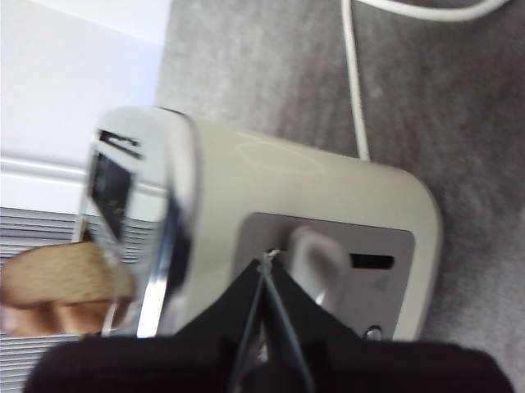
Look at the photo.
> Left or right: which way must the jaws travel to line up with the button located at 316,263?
right
